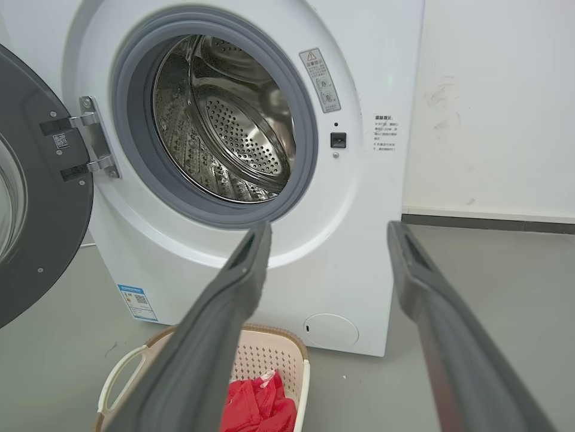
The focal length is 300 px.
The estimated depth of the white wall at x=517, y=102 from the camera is 0.796 m.
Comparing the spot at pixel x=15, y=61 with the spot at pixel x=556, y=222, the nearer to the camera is the spot at pixel x=15, y=61.
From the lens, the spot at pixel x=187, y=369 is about 0.065 m away.
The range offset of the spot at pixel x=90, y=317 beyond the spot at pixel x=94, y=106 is 0.340 m.
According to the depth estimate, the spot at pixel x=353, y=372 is 0.628 m from the camera.
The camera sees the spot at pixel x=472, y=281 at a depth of 0.804 m.
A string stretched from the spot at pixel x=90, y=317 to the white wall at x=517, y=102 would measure 1.359 m.
